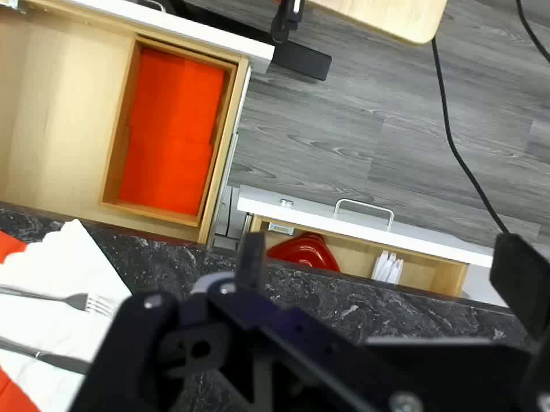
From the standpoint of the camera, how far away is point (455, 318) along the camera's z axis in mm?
646

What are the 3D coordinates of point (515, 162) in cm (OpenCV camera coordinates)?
(91.6, -16.7, 154.3)

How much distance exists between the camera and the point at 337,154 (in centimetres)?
149.1

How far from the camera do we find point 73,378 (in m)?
0.60

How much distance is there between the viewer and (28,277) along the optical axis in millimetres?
572

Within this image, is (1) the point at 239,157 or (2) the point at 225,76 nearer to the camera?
(2) the point at 225,76

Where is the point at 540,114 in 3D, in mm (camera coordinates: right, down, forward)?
(994, -345, 1514)

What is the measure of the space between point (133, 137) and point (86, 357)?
0.33 metres

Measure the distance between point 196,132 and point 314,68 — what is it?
77.5 centimetres

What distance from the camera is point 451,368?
0.283 ft

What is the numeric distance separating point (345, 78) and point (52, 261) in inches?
44.95

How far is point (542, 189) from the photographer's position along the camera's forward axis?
1.57 metres

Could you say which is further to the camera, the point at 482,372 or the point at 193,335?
the point at 193,335

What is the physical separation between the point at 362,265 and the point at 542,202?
3.948 ft

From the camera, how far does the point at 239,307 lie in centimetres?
10.8

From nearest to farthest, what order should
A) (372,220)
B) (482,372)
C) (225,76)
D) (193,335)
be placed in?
(482,372) → (193,335) → (225,76) → (372,220)

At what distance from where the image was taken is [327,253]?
0.76m

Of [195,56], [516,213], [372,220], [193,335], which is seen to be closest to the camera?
[193,335]

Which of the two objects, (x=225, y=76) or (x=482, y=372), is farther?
(x=225, y=76)

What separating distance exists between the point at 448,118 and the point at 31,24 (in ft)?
4.25

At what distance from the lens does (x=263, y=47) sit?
1.970 ft

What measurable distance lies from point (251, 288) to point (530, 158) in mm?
1741

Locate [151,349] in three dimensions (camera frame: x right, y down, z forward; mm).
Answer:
(-26, 31, 92)
